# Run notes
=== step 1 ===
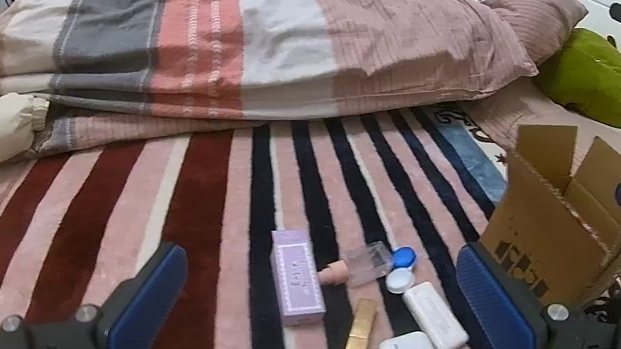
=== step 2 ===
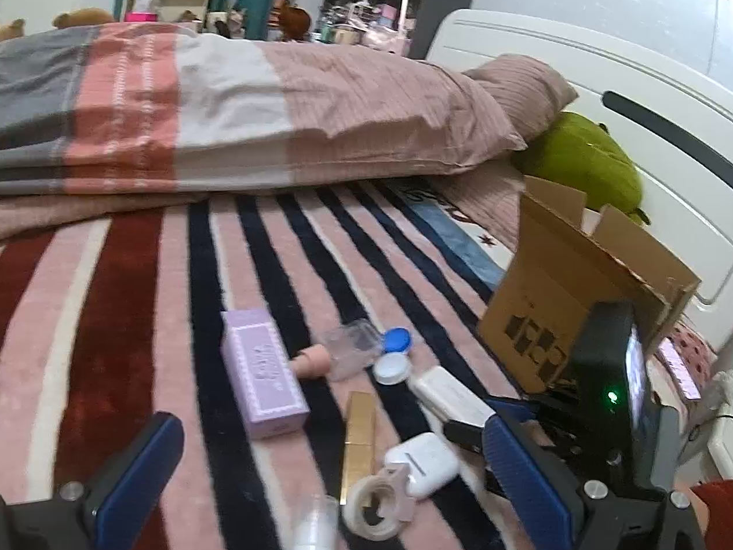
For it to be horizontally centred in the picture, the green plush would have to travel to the left.
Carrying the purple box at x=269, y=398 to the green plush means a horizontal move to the right in the frame.
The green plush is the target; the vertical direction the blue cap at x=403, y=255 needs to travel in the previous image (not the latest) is up.
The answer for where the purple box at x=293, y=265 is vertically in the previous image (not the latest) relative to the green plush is down.
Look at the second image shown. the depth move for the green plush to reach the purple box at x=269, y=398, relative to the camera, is closer
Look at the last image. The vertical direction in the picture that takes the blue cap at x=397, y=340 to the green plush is up.
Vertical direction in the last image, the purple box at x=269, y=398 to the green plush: up.
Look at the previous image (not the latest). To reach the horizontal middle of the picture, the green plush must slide left.
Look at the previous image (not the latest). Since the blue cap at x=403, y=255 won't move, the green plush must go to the left in the image to meet it.
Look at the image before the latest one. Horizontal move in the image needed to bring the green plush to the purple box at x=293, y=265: left.
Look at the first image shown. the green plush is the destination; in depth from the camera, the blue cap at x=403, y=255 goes farther
